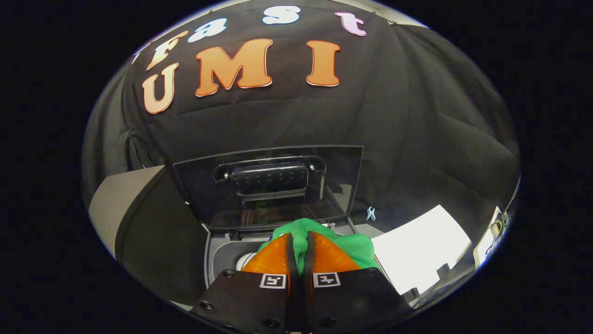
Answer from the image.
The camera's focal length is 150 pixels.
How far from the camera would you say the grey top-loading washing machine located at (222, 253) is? 27.9 cm
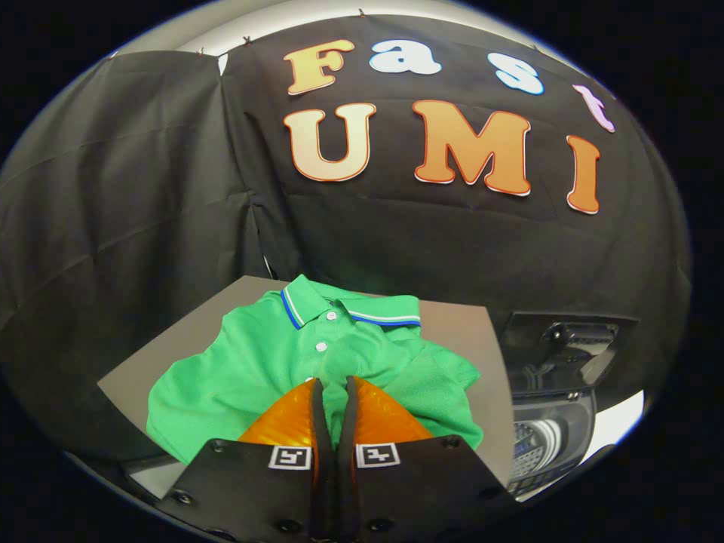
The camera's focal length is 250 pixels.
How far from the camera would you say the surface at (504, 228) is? 72.5 cm
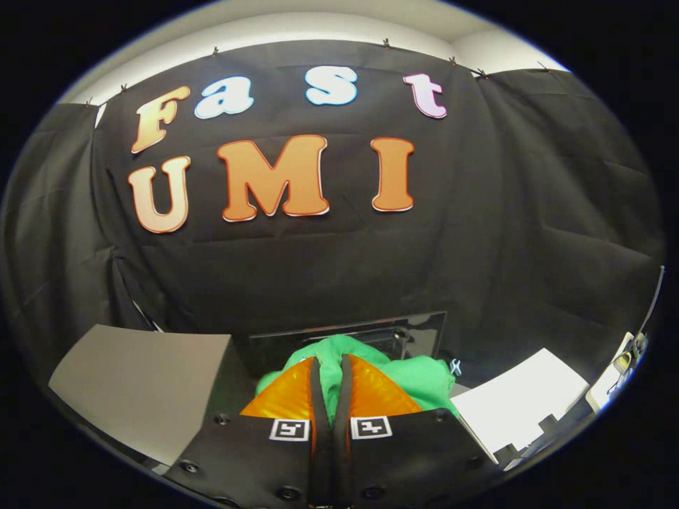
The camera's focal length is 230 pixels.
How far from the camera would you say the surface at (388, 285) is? 92.6 cm
